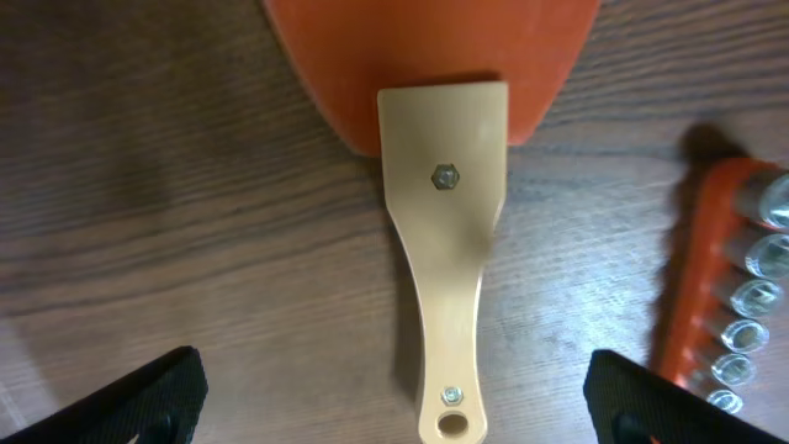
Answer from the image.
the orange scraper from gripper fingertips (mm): 76
